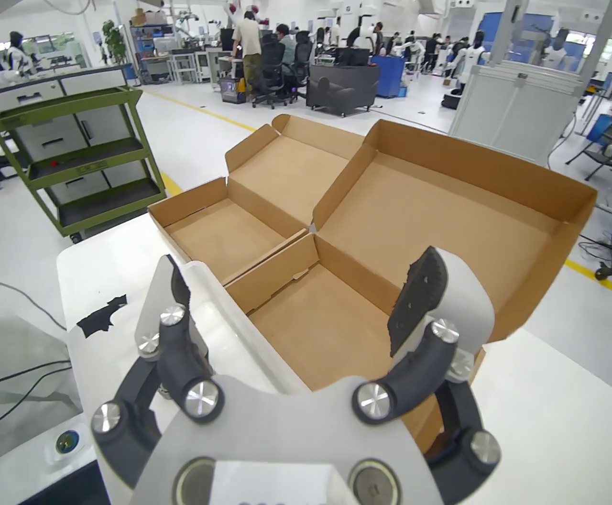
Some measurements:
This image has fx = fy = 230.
Question: Depth reading at the surface at 158,173, in feet?
Answer: about 4.7 feet

Question: Estimate the distance between the camera and the surface at 341,12. I need it in feet.
Answer: about 9.3 feet

Question: Tell me the distance between the camera and the surface at 486,380. I need it in feet.
Answer: about 1.0 feet

Question: Could you estimate how far the surface at 442,36 is from the camera, in feet?
Answer: about 15.3 feet

Question: Estimate how far the surface at 194,103 lies from the surface at 442,36 in the physical scene. I need it in feet.
Answer: about 18.1 feet

Question: How far is the surface at 275,367 from me, looking through this camera, in feet?
Answer: about 0.9 feet

